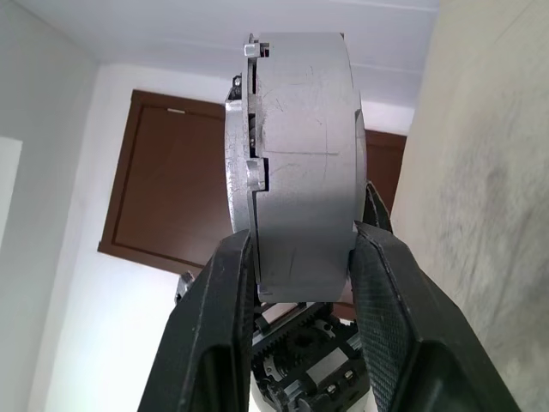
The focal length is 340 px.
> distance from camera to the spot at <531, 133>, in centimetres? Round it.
20 cm
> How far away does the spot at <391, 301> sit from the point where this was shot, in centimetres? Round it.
7 cm
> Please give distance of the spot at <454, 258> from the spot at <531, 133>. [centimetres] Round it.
11 cm
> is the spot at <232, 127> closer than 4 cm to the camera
no
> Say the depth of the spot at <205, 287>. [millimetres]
70 mm
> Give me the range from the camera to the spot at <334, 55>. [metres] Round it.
0.10 m
